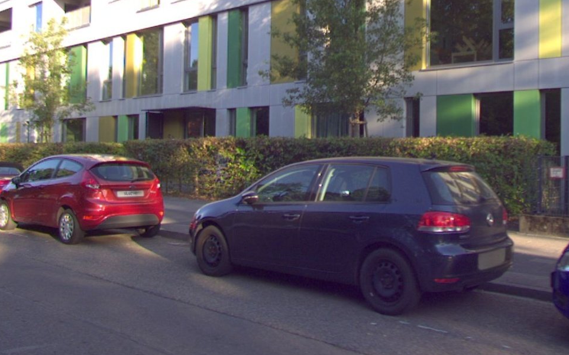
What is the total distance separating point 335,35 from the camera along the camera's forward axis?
13.9 meters

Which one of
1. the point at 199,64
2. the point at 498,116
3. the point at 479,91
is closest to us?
the point at 479,91

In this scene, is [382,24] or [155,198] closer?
[155,198]

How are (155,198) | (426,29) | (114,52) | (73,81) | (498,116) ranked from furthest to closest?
(73,81), (114,52), (498,116), (426,29), (155,198)

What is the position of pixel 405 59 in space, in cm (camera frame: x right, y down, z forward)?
(303, -285, 1442)

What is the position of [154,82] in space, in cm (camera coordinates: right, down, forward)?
(-678, -482, 3089)

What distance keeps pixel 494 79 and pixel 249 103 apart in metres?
9.45

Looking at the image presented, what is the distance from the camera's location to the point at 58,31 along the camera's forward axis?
27.1 m

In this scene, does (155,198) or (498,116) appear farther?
(498,116)

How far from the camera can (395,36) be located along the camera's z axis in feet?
55.5

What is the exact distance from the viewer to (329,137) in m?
13.9

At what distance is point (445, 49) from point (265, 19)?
6.60m

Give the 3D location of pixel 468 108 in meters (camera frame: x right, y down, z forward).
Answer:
(5.04, -1.83, 15.80)

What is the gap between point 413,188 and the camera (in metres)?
5.54

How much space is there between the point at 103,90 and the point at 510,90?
2081 cm

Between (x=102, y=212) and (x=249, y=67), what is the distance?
13.1 meters

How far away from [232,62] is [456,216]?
1798 cm

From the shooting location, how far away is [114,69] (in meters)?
28.3

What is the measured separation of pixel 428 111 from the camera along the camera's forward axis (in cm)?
1662

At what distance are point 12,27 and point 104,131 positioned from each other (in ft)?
40.8

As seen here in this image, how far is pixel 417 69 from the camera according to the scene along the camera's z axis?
665 inches

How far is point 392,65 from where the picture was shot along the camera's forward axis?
47.7ft

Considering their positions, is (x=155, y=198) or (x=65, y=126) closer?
(x=155, y=198)
